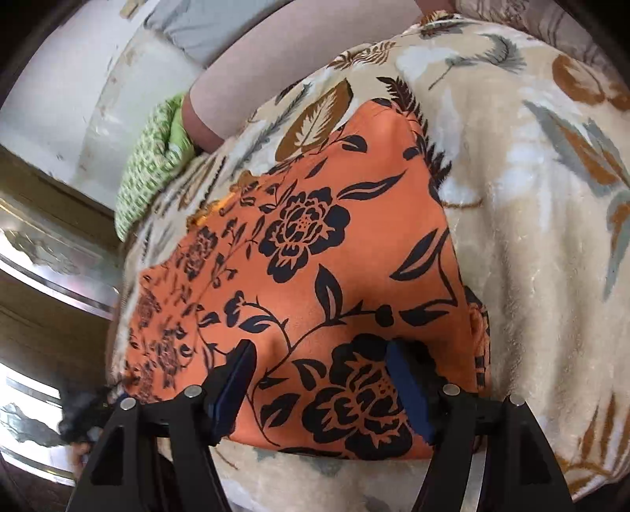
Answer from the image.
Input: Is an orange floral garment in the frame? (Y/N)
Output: Y.
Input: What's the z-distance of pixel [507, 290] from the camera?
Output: Roughly 9.1 cm.
